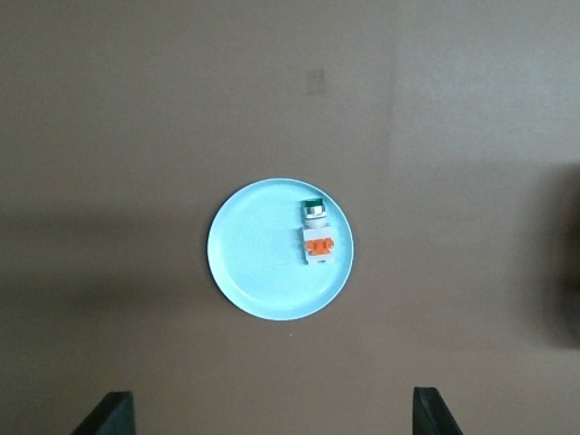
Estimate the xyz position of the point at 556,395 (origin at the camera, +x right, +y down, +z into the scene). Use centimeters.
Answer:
(37.4, 25.0, 64.3)

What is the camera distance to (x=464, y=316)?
24.70 inches

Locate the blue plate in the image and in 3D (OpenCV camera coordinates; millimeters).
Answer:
[267, 273], at (-29, 73, 621)

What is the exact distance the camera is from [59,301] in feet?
2.080

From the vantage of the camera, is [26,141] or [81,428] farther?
[26,141]

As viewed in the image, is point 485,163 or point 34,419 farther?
point 34,419

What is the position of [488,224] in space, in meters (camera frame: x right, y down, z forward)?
(0.259, 0.010, 0.607)

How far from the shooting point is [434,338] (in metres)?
0.633

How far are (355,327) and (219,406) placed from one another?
219 millimetres

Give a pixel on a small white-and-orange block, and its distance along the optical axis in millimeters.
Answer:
[318, 244], 585 millimeters

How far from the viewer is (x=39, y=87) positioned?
0.590m

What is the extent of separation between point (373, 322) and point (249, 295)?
170 mm

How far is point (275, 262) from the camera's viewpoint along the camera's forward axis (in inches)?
24.35

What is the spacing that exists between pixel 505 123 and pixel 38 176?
59.5 centimetres

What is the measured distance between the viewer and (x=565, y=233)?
23.88 inches

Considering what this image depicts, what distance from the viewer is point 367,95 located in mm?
585

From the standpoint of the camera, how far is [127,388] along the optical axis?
65.2 cm

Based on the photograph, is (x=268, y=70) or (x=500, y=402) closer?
(x=268, y=70)

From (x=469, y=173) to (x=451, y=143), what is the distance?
4.6 cm
